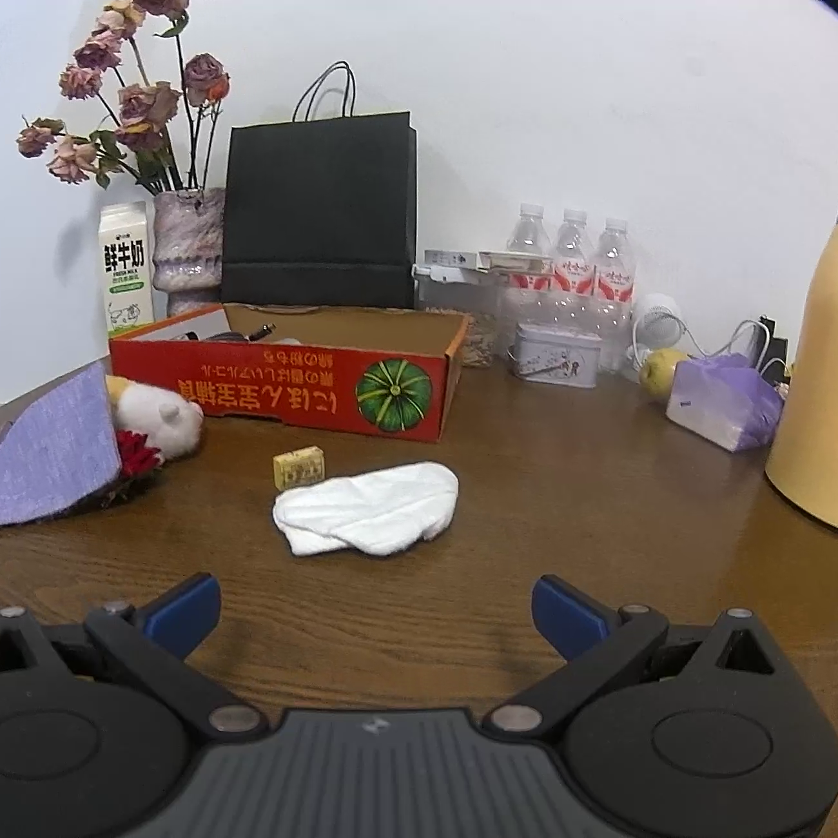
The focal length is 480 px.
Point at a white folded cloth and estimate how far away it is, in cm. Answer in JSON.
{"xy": [370, 510], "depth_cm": 26.0}
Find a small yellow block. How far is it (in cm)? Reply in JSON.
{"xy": [300, 466], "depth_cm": 29.6}
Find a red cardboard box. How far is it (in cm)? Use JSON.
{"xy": [287, 384], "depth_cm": 37.7}
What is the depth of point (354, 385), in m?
0.364
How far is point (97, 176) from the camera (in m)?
0.488
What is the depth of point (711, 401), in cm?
39.7
